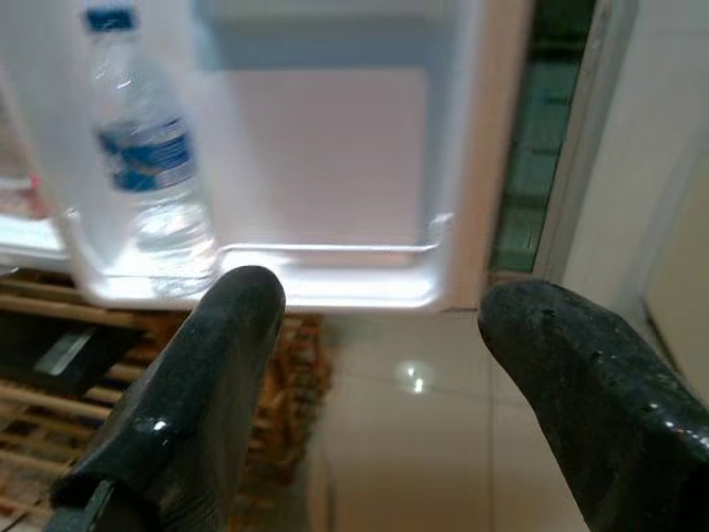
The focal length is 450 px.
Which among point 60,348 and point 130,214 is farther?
point 60,348

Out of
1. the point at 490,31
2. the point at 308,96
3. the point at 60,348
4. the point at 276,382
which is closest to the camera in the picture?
the point at 490,31

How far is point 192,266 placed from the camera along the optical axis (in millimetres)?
367

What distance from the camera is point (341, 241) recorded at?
39.9 centimetres

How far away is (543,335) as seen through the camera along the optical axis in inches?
3.08

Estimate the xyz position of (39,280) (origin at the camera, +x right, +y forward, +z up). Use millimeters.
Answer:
(-391, 553, -25)

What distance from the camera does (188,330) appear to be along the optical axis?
71mm

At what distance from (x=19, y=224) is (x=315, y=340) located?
0.604m

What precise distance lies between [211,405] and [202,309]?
0.069 feet

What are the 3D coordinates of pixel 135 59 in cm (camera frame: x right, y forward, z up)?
(-14.9, 30.3, 13.7)

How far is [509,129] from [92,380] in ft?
2.007

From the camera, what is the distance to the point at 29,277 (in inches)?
21.93

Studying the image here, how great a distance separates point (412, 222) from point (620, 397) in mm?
325

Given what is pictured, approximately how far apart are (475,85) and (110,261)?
31.3cm

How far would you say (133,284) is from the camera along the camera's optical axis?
0.376 m

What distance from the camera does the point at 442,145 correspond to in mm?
345

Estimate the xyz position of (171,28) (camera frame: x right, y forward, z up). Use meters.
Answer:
(-0.126, 0.306, 0.160)

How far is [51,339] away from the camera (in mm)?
646

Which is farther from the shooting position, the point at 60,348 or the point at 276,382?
the point at 276,382

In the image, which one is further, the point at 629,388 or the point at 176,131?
the point at 176,131

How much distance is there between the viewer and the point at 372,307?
0.354 m

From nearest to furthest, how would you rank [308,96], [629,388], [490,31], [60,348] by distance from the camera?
[629,388] < [490,31] < [308,96] < [60,348]

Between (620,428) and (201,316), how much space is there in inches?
2.57
